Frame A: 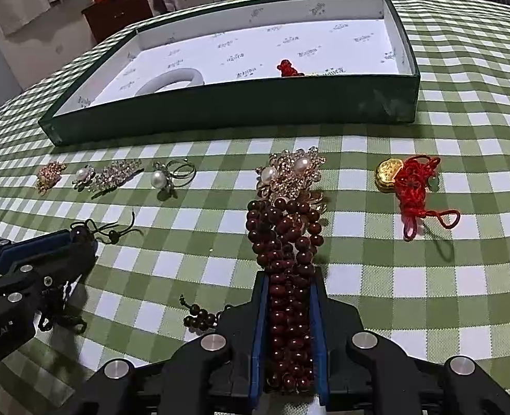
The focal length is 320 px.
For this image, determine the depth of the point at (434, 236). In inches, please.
5.1 inches
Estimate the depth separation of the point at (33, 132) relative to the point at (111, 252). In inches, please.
6.5 inches
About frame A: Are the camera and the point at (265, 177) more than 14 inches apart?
No
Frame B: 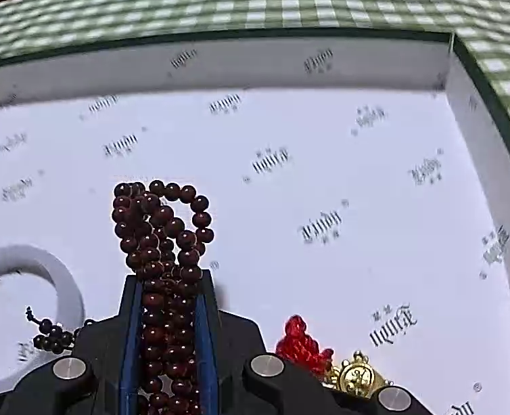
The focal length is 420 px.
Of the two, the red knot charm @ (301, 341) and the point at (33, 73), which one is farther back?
The point at (33, 73)
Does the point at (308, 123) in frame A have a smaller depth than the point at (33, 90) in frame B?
Yes
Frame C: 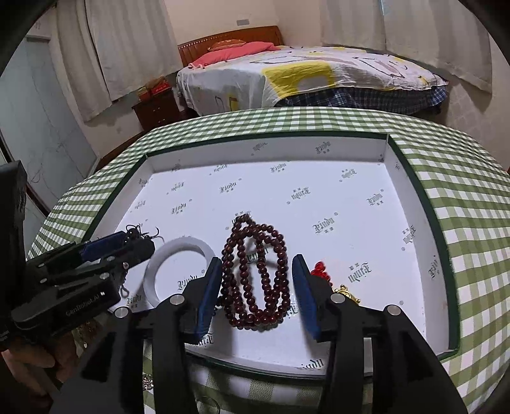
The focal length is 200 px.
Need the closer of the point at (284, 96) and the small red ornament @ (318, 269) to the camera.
The small red ornament @ (318, 269)
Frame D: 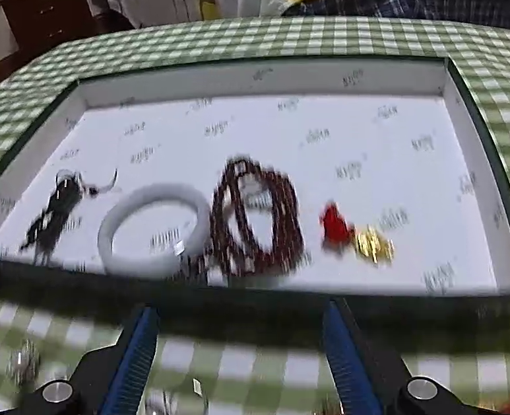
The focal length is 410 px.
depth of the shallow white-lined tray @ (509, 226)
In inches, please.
6.5 inches
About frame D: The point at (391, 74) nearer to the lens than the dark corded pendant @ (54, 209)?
No
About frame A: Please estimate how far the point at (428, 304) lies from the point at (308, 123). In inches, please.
5.2 inches
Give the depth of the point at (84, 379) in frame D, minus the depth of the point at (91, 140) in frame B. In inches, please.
-4.9 inches
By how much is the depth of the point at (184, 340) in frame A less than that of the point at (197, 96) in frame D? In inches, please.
8.1 inches
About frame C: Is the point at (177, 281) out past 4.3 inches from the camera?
Yes
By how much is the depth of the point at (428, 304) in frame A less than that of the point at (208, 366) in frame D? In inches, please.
2.3 inches
